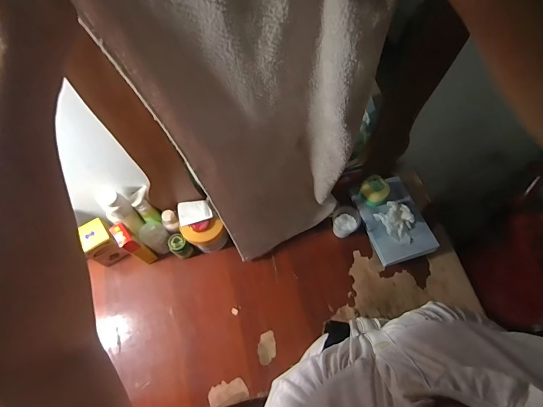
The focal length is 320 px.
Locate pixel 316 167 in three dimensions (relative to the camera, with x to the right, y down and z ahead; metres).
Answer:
(0.086, -0.069, 0.600)

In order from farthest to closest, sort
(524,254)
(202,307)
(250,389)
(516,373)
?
(524,254), (202,307), (250,389), (516,373)

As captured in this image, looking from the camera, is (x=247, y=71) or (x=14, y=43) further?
(x=247, y=71)

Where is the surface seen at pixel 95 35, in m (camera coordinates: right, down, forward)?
(-0.164, -0.159, 0.320)

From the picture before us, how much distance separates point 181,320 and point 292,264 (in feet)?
0.895

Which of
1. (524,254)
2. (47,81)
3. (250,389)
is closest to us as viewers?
(47,81)

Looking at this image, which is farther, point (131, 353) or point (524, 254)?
point (524, 254)

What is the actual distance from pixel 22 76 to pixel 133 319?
0.592 metres

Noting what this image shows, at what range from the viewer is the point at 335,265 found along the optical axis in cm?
75.6

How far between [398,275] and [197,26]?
0.656 meters

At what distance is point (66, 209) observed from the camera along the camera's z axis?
279 mm

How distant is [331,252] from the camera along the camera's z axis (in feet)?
2.531

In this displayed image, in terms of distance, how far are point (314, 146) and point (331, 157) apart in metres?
0.036

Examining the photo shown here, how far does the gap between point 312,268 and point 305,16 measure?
0.542 meters

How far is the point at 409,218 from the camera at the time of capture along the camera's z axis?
2.366ft

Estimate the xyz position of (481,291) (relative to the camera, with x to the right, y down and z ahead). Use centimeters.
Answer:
(74.3, 31.3, 107.1)

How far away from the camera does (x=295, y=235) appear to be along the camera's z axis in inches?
30.90

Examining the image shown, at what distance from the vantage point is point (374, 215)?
75.7 centimetres

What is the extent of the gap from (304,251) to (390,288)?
0.219 meters

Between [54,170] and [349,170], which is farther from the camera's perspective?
[349,170]

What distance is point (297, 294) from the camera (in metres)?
0.729

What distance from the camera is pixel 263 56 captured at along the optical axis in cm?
38.6

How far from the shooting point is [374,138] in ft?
2.472
